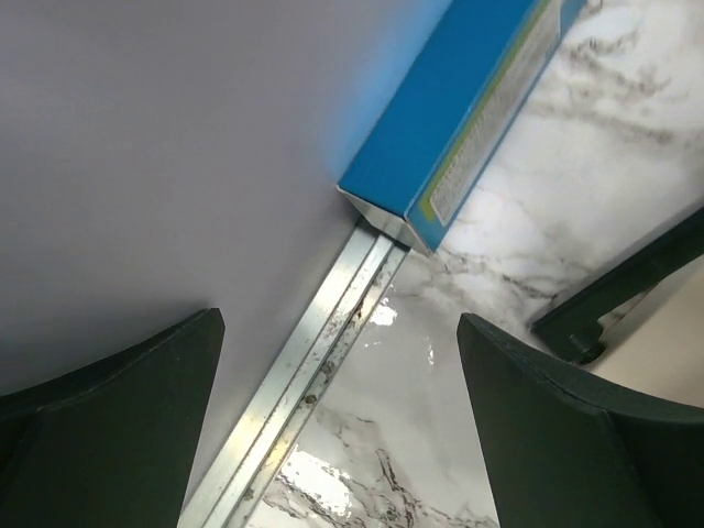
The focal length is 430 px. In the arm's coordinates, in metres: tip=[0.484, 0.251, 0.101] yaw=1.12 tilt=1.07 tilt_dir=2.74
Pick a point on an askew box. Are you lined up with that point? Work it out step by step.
Askew box: pixel (419, 164)
Spot straight below the gripper: (357, 334)
Offset right in the picture ≈ 0.032 m
Offset up in the picture ≈ 0.070 m
Picture right, in the arm's axes = (cos(yaw), sin(yaw)) = (cos(1.12), sin(1.12)) = (0.436, 0.900)
Picture up, in the arm's axes = (-sin(yaw), cos(yaw)) = (-0.900, 0.436)
Move = offset right × picture right + offset up × picture up = 0.032 × (0.436, 0.900) + 0.070 × (-0.900, 0.436) = (-0.049, 0.059) m
New position = tip + move = (0.484, 0.251) + (-0.049, 0.059) = (0.435, 0.310) m
Distance to move = √((-0.049)² + 0.059²) = 0.077 m
Lined up (within 0.02 m)? 0.077 ≥ 0.02, so no
